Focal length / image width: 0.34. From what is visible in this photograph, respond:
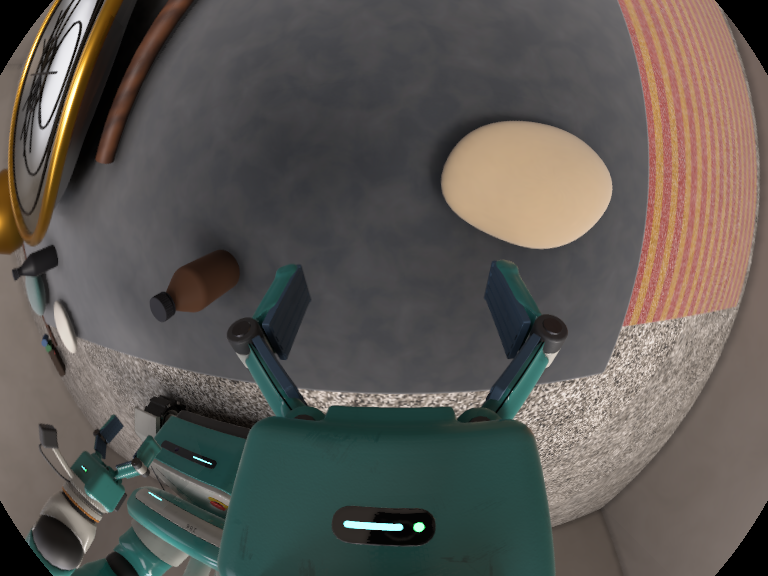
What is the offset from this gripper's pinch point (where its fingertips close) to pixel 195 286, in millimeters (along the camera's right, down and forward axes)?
(-206, 3, 95)

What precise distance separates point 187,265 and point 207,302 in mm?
48

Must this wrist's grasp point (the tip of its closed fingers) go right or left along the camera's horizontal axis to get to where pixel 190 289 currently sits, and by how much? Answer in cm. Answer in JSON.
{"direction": "left", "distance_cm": 20.9}

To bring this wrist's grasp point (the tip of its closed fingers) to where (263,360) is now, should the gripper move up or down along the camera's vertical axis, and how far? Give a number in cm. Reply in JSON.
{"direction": "down", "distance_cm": 3.0}

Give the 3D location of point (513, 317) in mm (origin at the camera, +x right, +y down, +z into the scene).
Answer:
(53, 12, 99)

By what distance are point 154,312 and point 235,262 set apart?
0.419 ft

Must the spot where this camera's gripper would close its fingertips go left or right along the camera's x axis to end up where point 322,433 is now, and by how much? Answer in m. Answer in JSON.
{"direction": "left", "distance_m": 0.020}

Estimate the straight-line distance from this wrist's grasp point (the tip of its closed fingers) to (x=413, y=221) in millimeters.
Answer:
160

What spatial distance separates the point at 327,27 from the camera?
19.4cm

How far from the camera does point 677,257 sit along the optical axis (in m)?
0.29

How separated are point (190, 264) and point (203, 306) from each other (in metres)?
0.05

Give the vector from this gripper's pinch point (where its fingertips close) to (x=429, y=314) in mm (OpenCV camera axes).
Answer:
(49, 37, 183)

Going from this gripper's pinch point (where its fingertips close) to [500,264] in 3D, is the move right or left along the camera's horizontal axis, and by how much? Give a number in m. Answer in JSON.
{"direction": "right", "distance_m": 0.050}

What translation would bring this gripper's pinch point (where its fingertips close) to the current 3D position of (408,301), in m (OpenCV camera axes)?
(0.023, 0.020, 0.178)

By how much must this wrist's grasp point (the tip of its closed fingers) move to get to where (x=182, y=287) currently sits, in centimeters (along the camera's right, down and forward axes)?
(-21.6, 0.4, 8.3)

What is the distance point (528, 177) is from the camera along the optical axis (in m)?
0.21

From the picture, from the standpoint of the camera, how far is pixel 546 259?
28.1 cm

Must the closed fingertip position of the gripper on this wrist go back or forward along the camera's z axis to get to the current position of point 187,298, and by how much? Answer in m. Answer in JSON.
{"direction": "forward", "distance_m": 0.087}

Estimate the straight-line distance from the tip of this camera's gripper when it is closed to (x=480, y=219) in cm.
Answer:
14.4

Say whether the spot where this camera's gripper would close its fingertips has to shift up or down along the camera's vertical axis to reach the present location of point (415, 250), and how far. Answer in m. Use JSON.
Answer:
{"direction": "up", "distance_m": 0.037}
